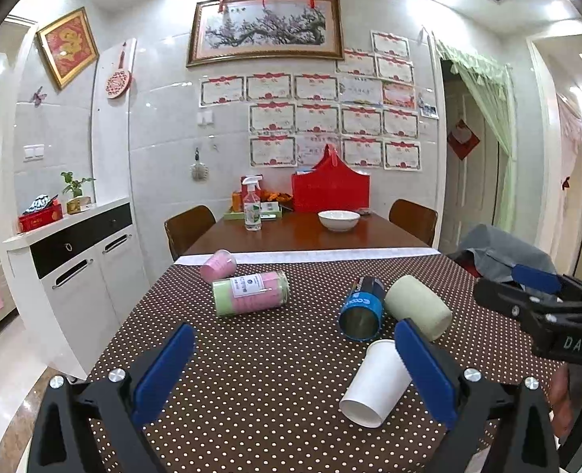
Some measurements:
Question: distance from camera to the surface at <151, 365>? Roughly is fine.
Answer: approximately 0.07 metres

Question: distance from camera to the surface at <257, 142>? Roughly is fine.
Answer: approximately 1.38 metres

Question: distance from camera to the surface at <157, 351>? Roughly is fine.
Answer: approximately 0.08 metres

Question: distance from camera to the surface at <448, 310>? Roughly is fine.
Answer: approximately 0.31 metres

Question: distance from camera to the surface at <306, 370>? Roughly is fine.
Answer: approximately 0.30 metres

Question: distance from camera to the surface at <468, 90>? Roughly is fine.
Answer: approximately 1.62 metres

